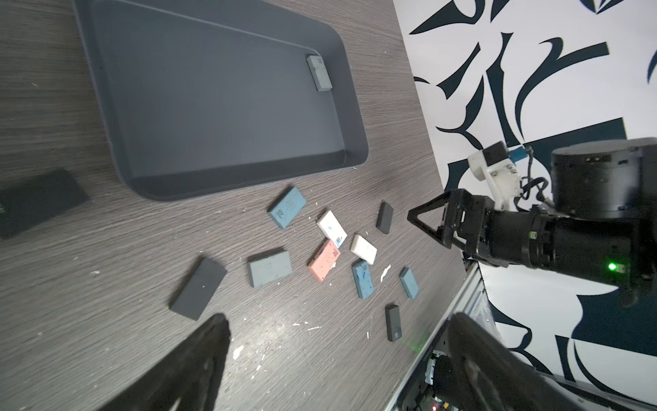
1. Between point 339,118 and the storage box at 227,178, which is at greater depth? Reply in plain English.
Between point 339,118 and the storage box at 227,178, the more distant from the lens is point 339,118.
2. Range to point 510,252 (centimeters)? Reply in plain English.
From where the picture was taken, point 510,252 is about 24.3cm away.
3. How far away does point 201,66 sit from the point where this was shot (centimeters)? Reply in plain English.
In camera coordinates, point 201,66 has a depth of 23.8cm.
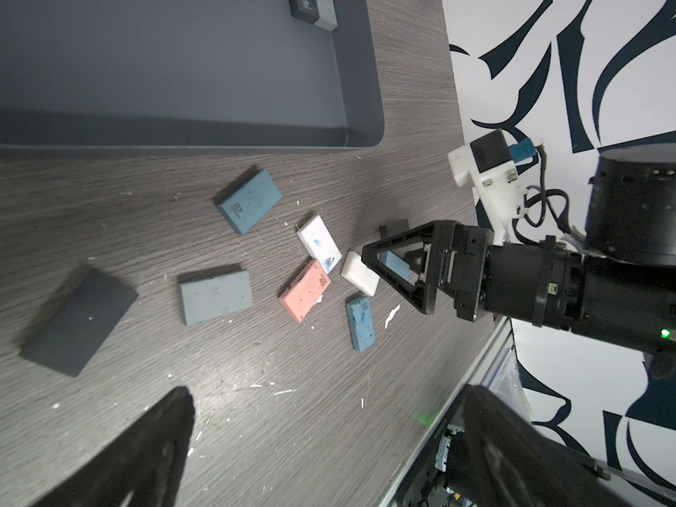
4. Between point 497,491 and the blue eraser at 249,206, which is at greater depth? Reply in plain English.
Between point 497,491 and the blue eraser at 249,206, the more distant from the lens is the blue eraser at 249,206.
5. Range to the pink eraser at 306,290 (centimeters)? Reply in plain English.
From where the picture was taken, the pink eraser at 306,290 is about 23.6cm away.
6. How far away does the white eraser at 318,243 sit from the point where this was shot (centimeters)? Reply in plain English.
In camera coordinates, the white eraser at 318,243 has a depth of 24.9cm.
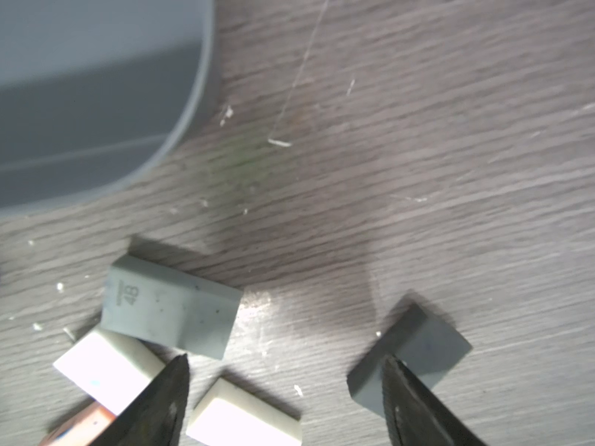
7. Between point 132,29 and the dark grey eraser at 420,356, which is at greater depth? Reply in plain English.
Between point 132,29 and the dark grey eraser at 420,356, the more distant from the lens is the dark grey eraser at 420,356.
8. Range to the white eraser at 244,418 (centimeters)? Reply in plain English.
From where the picture was taken, the white eraser at 244,418 is about 10.4cm away.
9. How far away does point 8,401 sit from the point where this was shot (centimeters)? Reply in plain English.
In camera coordinates, point 8,401 has a depth of 10.6cm.
